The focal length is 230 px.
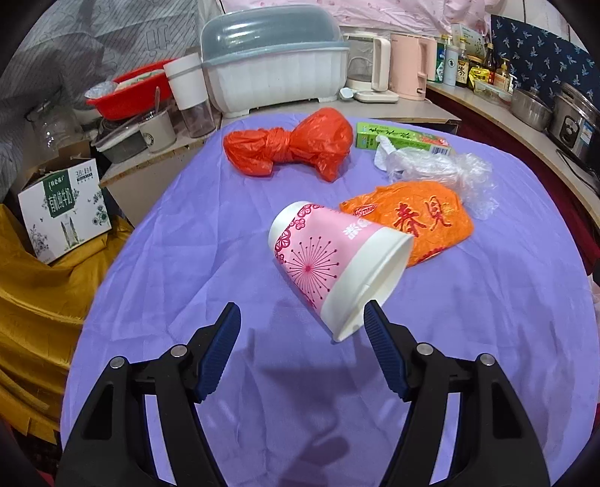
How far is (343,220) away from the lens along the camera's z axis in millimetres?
142

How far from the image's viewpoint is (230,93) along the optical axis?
18.35 inches

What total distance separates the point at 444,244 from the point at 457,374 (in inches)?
6.06

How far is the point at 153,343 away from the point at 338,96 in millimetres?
699

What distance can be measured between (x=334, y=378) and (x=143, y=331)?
0.537 feet

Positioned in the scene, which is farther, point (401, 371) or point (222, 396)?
point (222, 396)

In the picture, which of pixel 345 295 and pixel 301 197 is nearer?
pixel 345 295

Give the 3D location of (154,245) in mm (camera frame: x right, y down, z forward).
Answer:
(-162, 3, 219)

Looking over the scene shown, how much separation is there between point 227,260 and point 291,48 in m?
0.52

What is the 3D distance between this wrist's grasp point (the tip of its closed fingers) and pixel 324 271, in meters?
0.02

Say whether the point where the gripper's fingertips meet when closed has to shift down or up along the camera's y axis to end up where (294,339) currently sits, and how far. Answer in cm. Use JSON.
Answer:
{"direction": "down", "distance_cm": 3.3}

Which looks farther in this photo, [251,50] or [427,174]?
[251,50]

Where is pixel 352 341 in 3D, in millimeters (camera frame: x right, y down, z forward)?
(36, 68, 147)

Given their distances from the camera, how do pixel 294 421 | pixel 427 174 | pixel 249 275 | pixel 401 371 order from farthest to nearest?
pixel 427 174 > pixel 249 275 > pixel 294 421 > pixel 401 371

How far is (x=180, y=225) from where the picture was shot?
0.23m

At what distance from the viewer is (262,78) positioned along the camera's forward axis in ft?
1.50

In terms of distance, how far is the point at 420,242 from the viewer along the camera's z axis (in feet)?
0.60

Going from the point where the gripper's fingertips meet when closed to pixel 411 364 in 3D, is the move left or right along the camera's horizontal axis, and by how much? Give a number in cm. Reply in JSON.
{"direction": "right", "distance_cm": 4.0}

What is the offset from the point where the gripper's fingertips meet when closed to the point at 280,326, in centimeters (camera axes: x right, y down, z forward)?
(-1.5, 2.5, 2.9)

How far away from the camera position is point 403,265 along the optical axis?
5.85 inches

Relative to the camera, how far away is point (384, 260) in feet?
0.38

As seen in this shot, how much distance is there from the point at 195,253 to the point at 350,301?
0.16m

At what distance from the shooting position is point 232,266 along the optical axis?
19.5 cm

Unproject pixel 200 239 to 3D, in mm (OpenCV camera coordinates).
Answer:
(-102, -4, 219)

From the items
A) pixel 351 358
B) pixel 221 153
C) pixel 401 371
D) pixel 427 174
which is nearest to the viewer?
pixel 401 371

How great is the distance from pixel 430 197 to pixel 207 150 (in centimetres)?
34.1

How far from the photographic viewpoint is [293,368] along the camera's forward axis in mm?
139
